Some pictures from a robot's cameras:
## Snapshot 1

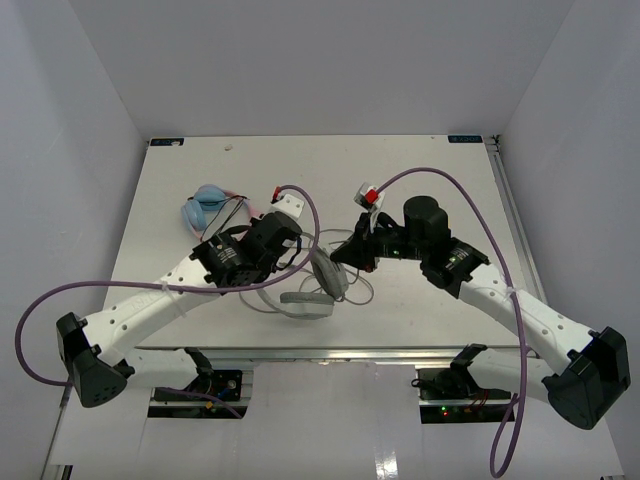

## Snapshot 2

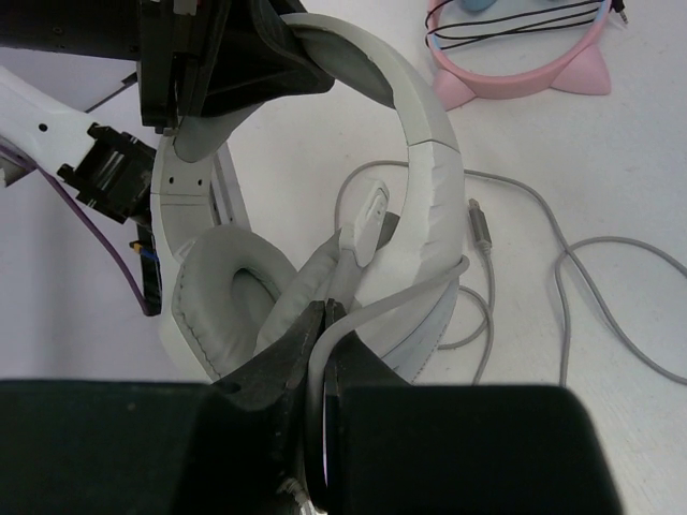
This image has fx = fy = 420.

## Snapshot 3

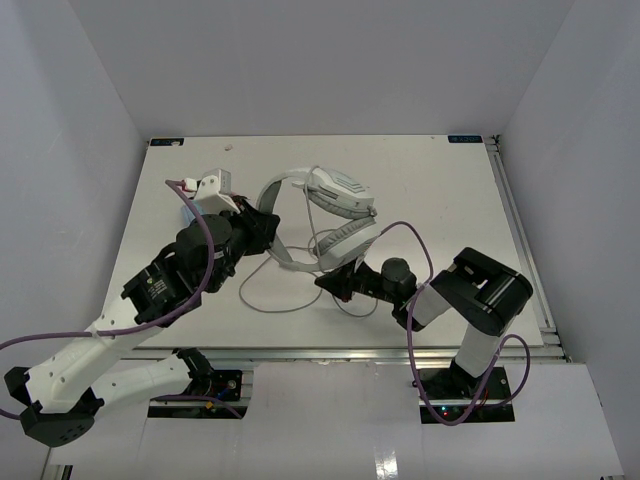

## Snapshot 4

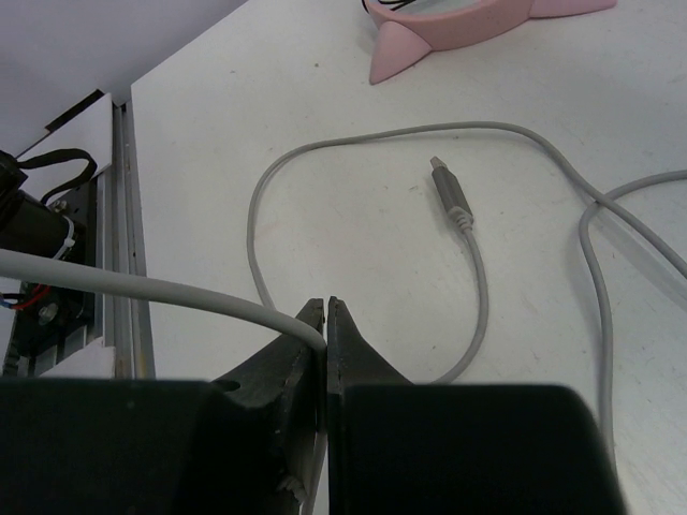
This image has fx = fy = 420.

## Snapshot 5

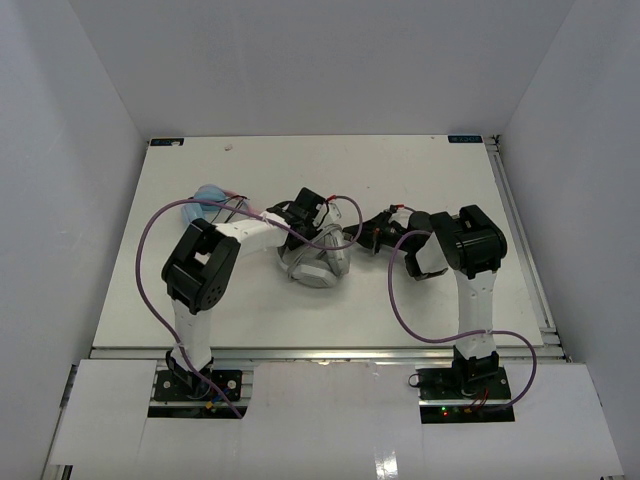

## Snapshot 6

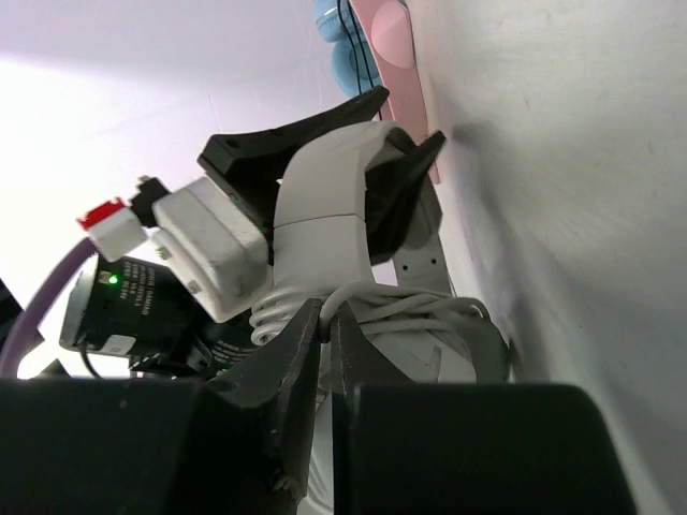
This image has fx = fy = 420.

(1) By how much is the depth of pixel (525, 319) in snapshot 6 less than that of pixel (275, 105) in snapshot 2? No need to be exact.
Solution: 359 mm
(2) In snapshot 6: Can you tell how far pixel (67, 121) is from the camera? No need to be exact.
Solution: 770 mm
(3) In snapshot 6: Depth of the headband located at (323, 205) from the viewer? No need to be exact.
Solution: 177 mm
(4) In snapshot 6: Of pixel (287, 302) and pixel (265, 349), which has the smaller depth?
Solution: pixel (265, 349)
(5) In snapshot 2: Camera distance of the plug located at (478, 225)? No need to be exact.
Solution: 379 mm
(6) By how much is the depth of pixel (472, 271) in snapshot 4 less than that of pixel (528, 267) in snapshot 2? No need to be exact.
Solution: 142 mm
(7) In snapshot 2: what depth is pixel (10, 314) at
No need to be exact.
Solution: 582 mm
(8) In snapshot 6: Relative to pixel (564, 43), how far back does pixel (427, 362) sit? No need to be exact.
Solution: 83 mm
